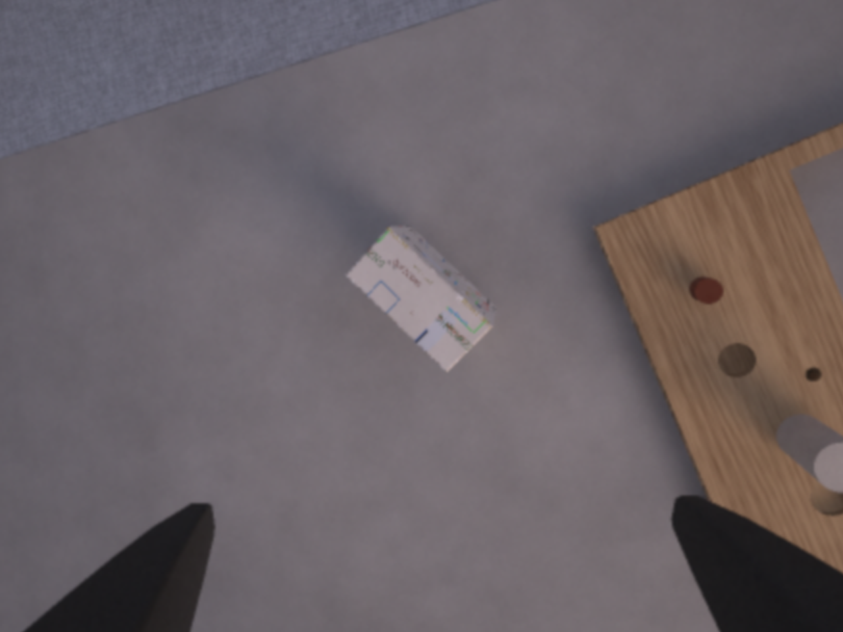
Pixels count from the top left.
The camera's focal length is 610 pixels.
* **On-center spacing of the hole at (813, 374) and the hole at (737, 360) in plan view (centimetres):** 3.3
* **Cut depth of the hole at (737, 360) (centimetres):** 0.7
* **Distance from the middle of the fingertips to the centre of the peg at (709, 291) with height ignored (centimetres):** 10.0
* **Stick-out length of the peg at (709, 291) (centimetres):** 1.0
